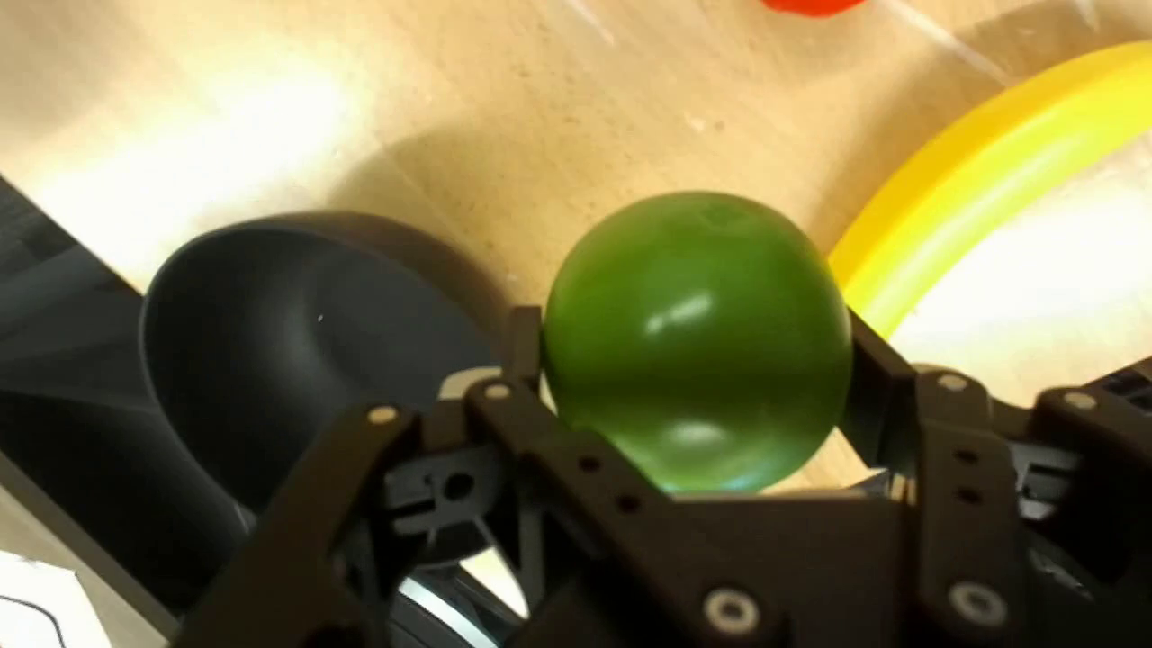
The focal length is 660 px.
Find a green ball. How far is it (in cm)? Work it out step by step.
Pixel: (697, 329)
Edges: (544, 341), (850, 341)
Apparent size = 850 - 544 = 306 px
Physical size ~ 6.6 cm
Distance = focal length * physical size / apparent size = 660 * 6.6 / 306 = 14.2 cm
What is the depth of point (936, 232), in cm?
20.5
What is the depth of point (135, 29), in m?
0.270
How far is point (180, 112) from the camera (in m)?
0.285
